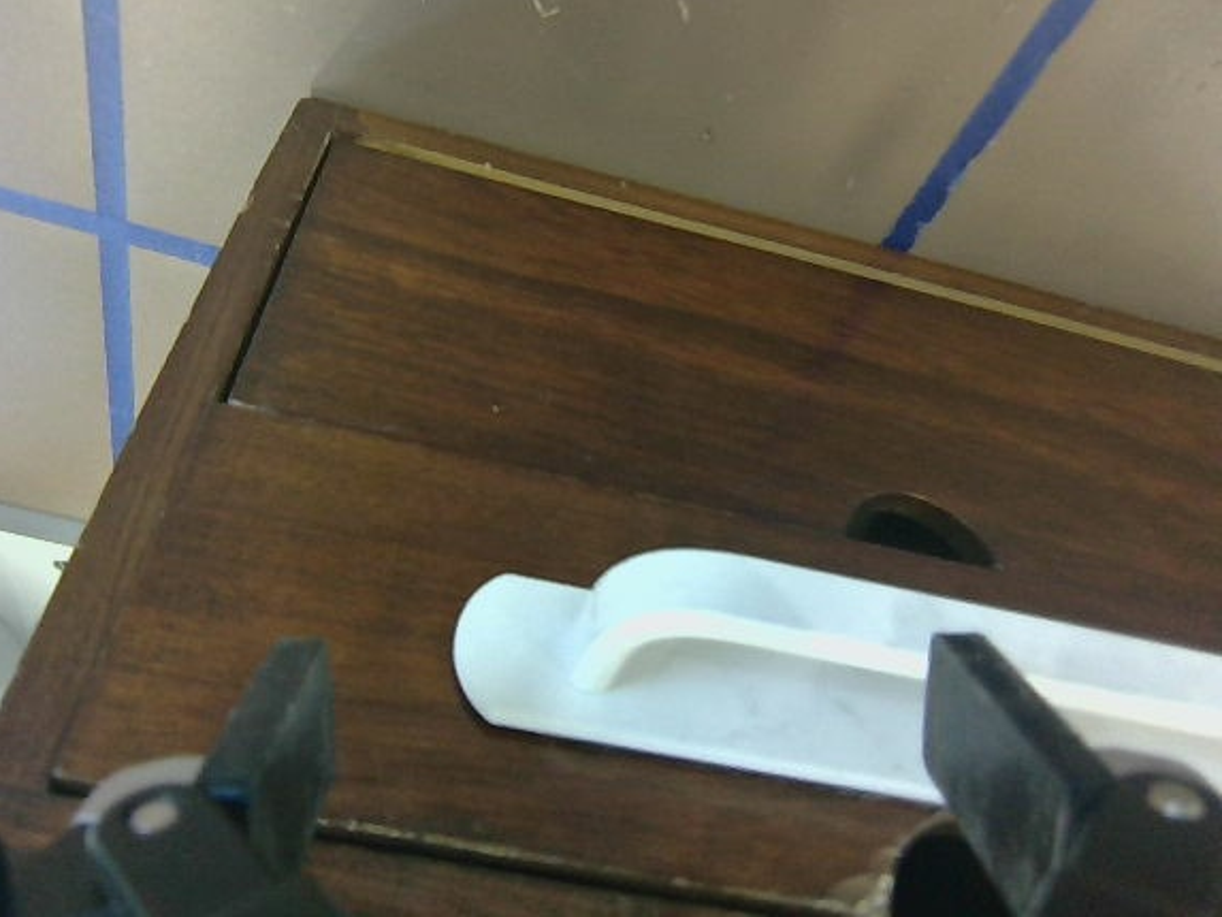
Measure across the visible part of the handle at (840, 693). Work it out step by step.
Physical size ≈ 3.8 cm
Endpoints: (824, 784), (861, 580)
Size in the image = √((861 - 824)² + (784 - 580)²) = 207 px
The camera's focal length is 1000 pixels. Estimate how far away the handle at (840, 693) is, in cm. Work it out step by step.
Depth = focal length · physical size / size in the image = 1000 · 3.8 / 207 = 18.4 cm
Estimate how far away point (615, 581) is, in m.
0.182
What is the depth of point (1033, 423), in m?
0.267
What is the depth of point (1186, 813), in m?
0.094
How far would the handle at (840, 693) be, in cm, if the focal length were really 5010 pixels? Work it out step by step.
Depth = focal length · physical size / size in the image = 5010 · 3.8 / 207 = 92.0 cm
